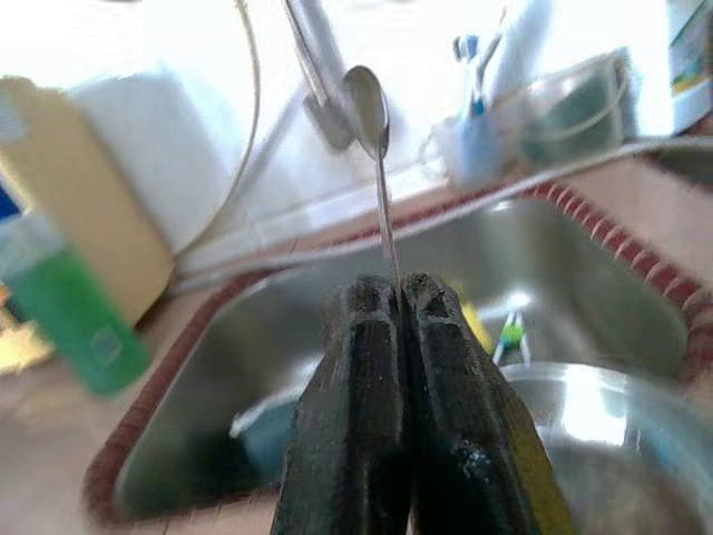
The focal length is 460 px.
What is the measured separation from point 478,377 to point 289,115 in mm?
529

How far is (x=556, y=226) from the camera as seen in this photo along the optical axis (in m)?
0.435

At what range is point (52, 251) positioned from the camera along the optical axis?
37.7 centimetres

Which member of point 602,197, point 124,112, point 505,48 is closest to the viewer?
point 602,197

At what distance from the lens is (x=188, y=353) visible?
45.7 centimetres

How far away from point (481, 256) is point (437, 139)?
0.465 feet

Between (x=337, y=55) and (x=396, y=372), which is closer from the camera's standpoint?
(x=396, y=372)

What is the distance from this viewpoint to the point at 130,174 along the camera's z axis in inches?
23.16

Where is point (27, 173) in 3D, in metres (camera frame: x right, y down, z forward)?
(-0.314, -0.085, 0.425)

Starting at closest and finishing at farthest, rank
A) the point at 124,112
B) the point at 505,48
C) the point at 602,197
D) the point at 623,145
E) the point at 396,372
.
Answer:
1. the point at 396,372
2. the point at 602,197
3. the point at 623,145
4. the point at 505,48
5. the point at 124,112

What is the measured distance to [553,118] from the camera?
16.81 inches

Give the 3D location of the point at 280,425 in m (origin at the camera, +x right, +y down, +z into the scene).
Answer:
(-0.074, 0.153, 0.423)

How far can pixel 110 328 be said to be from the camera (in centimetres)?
40.8

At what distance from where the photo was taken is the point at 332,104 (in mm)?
513

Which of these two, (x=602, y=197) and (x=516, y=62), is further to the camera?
(x=516, y=62)

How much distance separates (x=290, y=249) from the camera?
1.907ft

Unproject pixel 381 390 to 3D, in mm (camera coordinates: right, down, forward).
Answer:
(3, 18, 62)

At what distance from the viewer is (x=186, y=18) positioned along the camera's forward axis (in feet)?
1.673

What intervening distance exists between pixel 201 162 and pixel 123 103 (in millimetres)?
114

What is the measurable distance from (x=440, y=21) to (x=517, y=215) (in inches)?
9.11

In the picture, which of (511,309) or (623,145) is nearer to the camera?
(623,145)

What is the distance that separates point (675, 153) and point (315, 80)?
1.235 feet

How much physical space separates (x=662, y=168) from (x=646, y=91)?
3.00 inches
